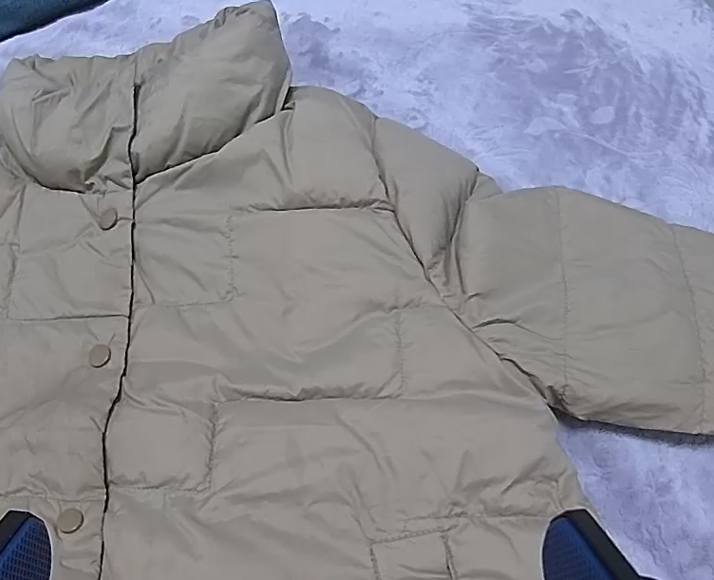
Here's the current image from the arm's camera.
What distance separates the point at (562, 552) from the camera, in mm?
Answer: 101 millimetres
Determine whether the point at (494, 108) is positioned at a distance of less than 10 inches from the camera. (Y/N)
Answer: N
